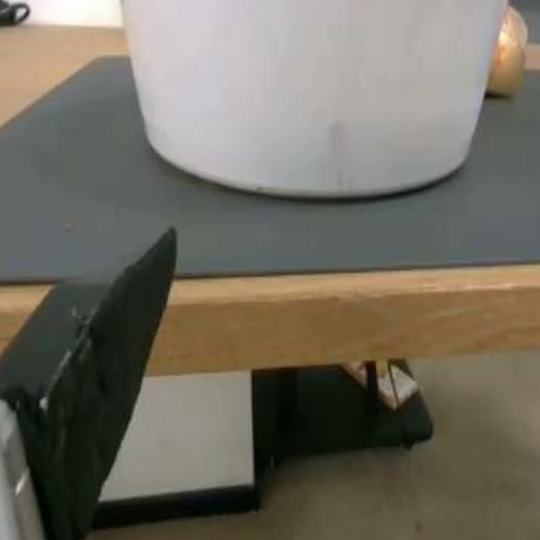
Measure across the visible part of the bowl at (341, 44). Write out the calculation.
True span ~ 18.3 cm
Edges: (128, 44), (494, 44)
Span in pixels = 494 - 128 = 366 px
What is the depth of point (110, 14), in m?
0.747
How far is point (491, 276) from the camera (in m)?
0.215
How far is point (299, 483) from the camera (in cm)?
115.0
